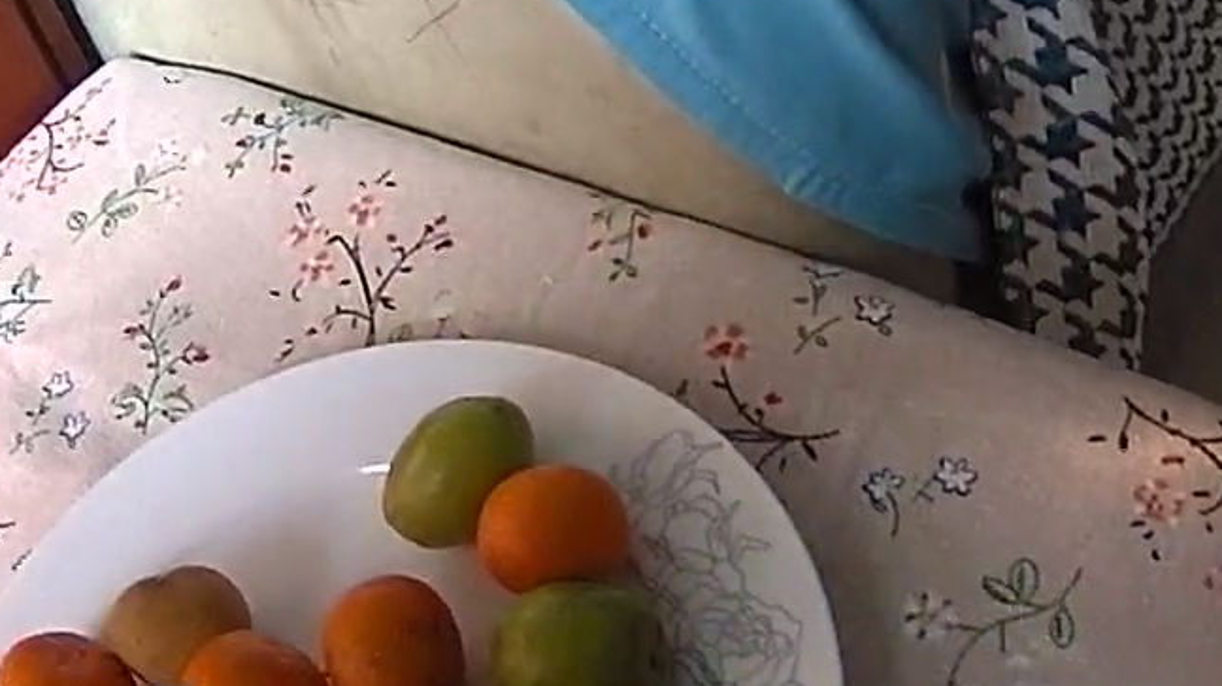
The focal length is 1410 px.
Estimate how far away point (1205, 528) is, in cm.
26.5
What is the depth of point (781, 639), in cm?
25.9
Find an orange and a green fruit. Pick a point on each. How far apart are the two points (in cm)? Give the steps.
Orange: pixel (553, 521), depth ≈ 27.1 cm
Green fruit: pixel (468, 443), depth ≈ 28.7 cm
Difference in the image plane ≈ 2.3 cm
Depth difference = 28.7 - 27.1 = 1.6 cm
Total distance = sqrt(difference in the image plane^2 + depth difference^2) = sqrt(2.3^2 + 1.6^2) = 2.8 cm
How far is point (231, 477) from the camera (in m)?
0.32
